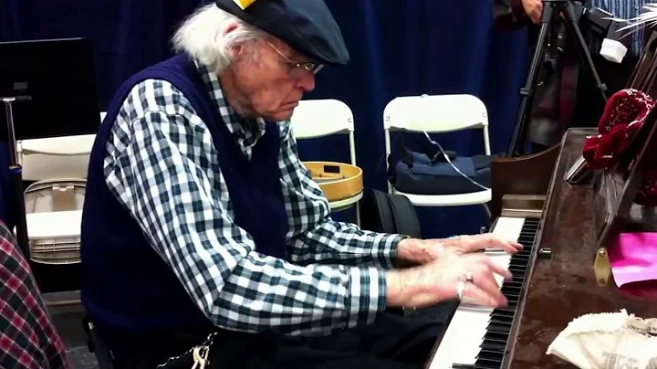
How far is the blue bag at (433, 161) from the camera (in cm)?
284.0
